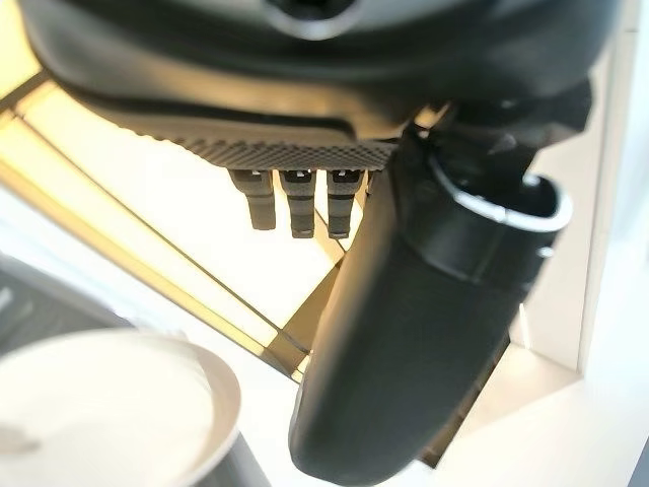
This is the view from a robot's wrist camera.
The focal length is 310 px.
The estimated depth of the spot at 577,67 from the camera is 4.3cm.
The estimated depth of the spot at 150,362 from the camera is 33.4cm.
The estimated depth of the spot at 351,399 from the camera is 6.8cm.
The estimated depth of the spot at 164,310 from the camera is 47.5cm.
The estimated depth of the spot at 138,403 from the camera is 29.3cm.
